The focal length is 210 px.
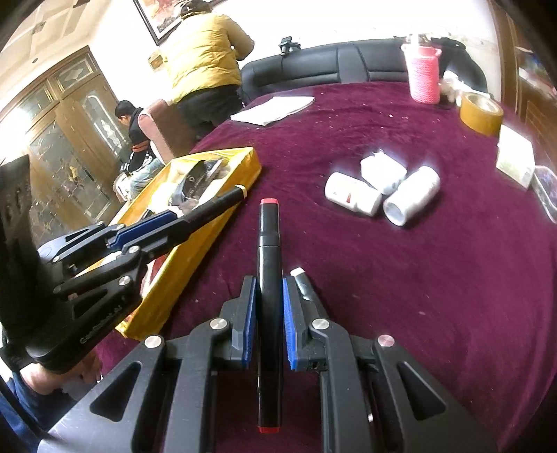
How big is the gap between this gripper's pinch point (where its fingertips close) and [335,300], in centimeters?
7.4

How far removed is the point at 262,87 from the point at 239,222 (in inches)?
59.37

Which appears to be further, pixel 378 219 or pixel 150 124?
pixel 150 124

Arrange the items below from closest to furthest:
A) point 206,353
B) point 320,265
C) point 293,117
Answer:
point 206,353 < point 320,265 < point 293,117

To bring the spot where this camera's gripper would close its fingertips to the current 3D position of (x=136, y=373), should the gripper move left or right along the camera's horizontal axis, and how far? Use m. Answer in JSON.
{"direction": "left", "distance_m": 0.047}

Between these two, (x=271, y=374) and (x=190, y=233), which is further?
(x=190, y=233)

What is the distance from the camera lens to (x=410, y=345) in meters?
0.119

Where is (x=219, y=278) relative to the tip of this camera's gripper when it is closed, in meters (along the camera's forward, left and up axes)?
(0.101, 0.055, -0.019)

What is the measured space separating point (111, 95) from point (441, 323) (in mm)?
3712

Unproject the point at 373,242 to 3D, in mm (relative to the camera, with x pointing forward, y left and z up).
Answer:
(191, -102, -13)

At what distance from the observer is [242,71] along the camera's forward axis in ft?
4.510

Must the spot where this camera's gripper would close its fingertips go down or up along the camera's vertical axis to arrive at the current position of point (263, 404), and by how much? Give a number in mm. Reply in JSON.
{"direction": "down", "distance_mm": 53}

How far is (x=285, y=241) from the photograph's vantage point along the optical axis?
0.232 m

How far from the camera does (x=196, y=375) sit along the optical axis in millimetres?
51

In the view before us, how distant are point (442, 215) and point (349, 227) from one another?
0.110m

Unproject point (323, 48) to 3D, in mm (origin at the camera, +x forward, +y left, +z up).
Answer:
(1032, -376, 1216)

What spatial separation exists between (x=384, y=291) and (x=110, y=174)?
10.854 feet

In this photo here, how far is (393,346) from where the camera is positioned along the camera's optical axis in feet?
0.198

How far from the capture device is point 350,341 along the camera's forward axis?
66mm

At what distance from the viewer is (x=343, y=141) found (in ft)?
1.053

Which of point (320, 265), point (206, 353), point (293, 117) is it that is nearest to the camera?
point (206, 353)

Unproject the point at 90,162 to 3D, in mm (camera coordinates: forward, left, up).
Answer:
(2059, 2403, 895)

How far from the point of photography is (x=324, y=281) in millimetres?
186

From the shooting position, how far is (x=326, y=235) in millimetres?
218

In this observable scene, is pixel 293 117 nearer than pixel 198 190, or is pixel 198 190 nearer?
pixel 198 190

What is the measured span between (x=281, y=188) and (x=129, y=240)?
0.688 feet

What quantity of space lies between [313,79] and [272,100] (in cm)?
87.8
